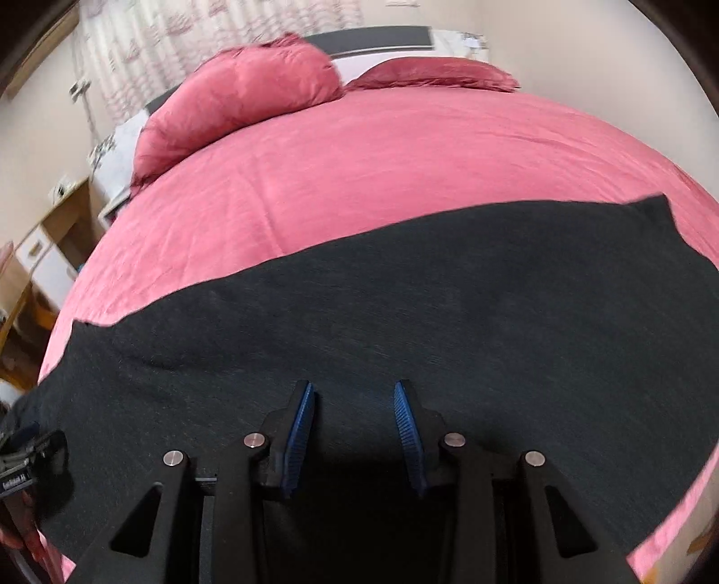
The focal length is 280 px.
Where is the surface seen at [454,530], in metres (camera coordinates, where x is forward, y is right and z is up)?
(0.045, 0.022, -0.049)

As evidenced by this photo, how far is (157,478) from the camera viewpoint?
54 millimetres

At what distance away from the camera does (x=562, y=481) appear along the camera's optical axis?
51 millimetres

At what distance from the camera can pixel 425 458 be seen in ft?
0.23

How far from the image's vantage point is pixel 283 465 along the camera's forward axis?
0.227ft

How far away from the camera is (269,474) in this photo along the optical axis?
6.6cm

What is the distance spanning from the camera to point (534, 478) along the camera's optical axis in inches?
2.17

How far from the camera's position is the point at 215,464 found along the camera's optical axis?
0.07 m

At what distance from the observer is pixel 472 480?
0.06 metres

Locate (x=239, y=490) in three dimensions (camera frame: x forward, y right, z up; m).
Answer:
(0.056, -0.029, -0.045)

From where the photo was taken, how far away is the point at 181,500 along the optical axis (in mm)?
50
